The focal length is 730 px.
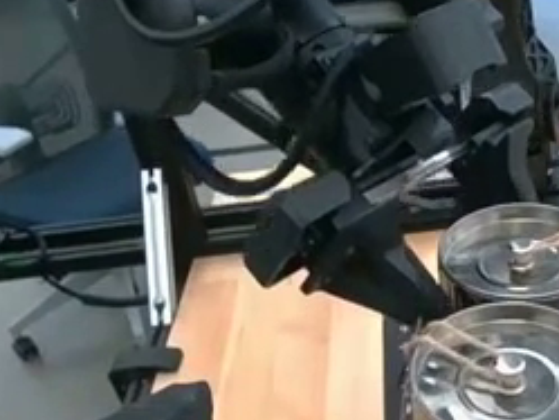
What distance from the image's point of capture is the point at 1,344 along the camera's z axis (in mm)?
2218

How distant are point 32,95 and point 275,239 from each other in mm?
2040

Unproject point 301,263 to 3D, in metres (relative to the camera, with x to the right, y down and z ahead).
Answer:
(0.011, 0.024, 0.324)

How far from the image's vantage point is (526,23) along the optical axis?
60.8 centimetres

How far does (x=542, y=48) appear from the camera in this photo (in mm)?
643

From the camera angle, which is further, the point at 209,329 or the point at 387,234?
the point at 209,329

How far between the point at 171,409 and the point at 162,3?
0.778 ft

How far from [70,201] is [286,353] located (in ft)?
4.549

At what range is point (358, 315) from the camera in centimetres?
66.3

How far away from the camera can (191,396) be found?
0.100 m

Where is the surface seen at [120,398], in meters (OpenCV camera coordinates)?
(-0.138, 0.168, 0.664)

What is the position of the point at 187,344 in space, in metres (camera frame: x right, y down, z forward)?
(-0.081, 0.124, 0.683)

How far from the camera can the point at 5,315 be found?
2.354 metres

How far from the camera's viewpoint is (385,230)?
0.309m

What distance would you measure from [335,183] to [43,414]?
1797 mm

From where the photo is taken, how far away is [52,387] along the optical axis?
200.3 centimetres

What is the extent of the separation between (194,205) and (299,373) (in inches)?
9.82

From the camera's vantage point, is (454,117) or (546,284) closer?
(546,284)

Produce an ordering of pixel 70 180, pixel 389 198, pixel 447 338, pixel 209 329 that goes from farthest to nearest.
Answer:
pixel 70 180 > pixel 209 329 > pixel 389 198 > pixel 447 338

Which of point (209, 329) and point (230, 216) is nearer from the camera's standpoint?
point (209, 329)

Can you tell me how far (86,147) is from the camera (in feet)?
7.431

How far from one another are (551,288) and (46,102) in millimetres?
2114

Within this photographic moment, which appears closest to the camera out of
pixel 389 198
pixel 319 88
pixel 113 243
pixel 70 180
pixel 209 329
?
pixel 389 198
